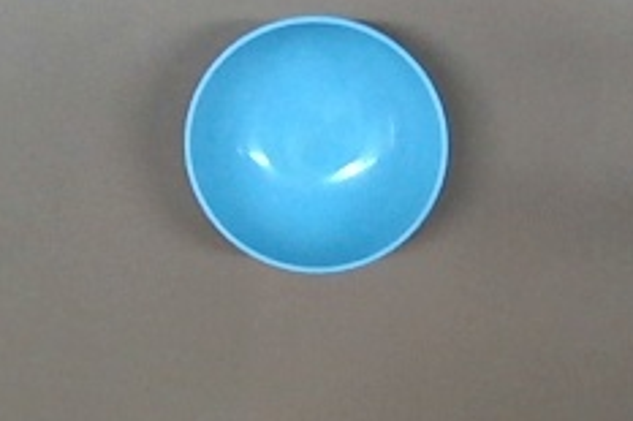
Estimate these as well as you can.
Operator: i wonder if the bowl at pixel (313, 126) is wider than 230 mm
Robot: No.
